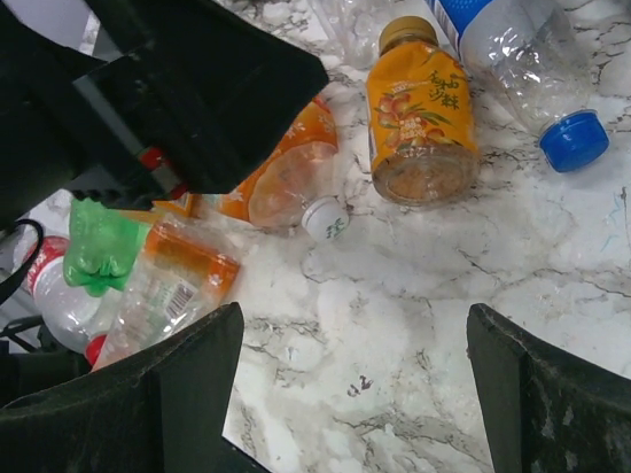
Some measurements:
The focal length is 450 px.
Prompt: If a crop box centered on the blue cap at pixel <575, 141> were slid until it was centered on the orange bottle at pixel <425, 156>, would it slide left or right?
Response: Left.

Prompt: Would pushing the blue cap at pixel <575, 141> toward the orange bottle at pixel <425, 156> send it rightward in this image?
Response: No.

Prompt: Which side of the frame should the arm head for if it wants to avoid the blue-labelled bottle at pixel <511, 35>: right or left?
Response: Left.

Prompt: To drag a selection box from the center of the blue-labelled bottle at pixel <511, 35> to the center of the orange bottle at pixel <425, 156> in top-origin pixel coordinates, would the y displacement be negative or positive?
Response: Positive.

